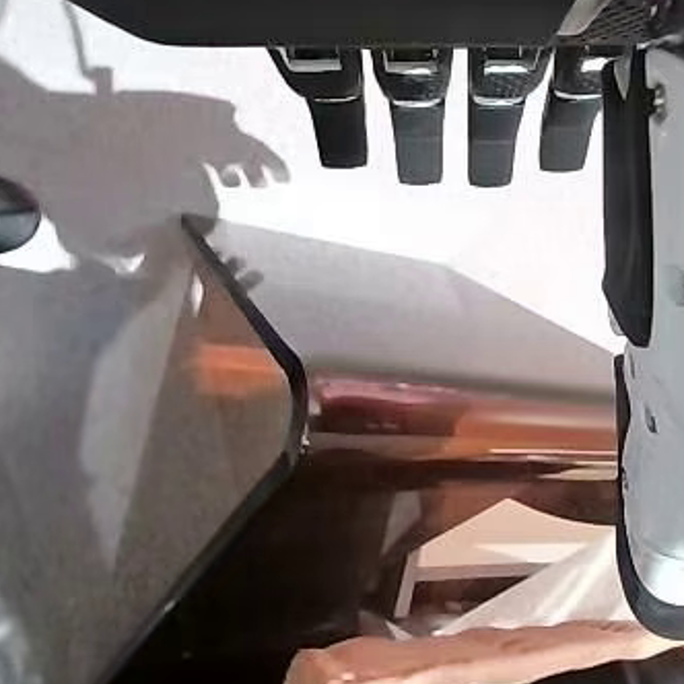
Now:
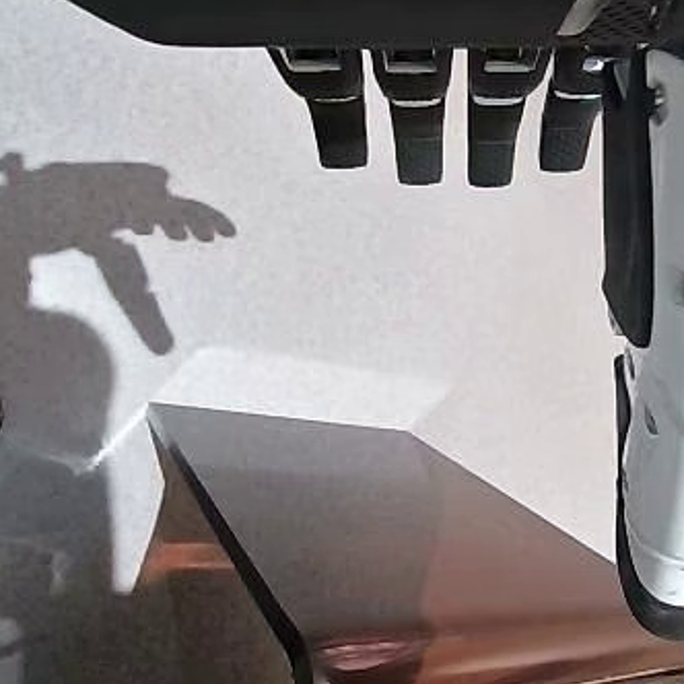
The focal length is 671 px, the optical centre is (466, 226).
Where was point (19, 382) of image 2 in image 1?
[57, 181]
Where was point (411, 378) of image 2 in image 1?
[451, 213]
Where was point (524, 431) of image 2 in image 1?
[566, 276]
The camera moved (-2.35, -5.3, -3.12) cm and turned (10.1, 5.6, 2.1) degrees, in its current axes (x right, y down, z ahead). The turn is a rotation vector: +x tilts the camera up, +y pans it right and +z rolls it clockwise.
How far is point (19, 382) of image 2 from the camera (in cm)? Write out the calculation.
Same point in image 1: (57, 181)
Lens distortion: small
With the camera's turn undone = (57, 181) rotated by (-10.1, -5.6, -2.1) degrees = (-41, 318)
Disparity in y = 318 - 382 = -64 px
Pixels from centre = 318 - 226 = 92 px
Depth = (focal length × move down - pixels from centre × move ahead) / disparity = (671 × (-5.3) - 92 × (-3.12)) / (-64) = (-3556.3 - (-287.04)) / (-64) = -3269.26 / (-64) = 51.1 cm
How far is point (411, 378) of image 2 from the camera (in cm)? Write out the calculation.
Same point in image 1: (451, 213)
Lens distortion: small
With the camera's turn undone = (451, 213) rotated by (-10.1, -5.6, -2.1) degrees = (386, 334)
Disparity in y = 334 - 378 = -44 px
Pixels from centre = 334 - 226 = 108 px
Depth = (focal length × move down - pixels from centre × move ahead) / disparity = (671 × (-5.3) - 108 × (-3.12)) / (-44) = (-3556.3 - (-336.96)) / (-44) = -3219.34 / (-44) = 73.2 cm
